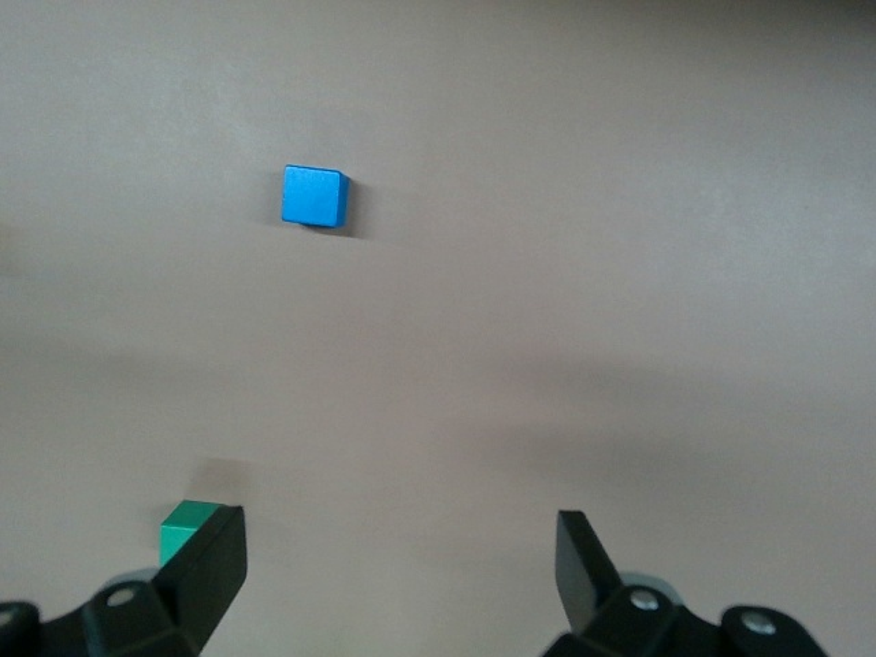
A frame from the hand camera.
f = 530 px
The blue block at [315, 192], relative to the gripper: left side or right side? Tell me briefly. Hmm, left.
Tell me whether the jaws would still fall short of the blue block at [315, 192] once pushed 100mm along their axis. Reply YES or NO. YES
Relative to the claw's center line in the wrist camera, how far up or down is the blue block at [315, 192]? Measure in mm. Answer in a sentence. I'd say 145mm up.
